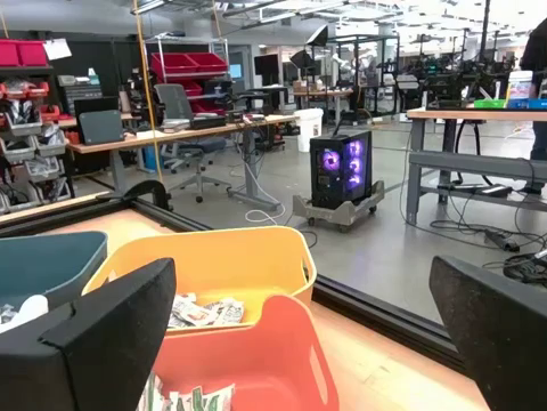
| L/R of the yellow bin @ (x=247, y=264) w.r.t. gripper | Left. |
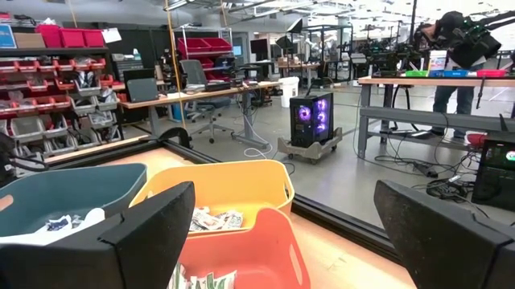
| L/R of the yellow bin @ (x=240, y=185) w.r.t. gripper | Left. |
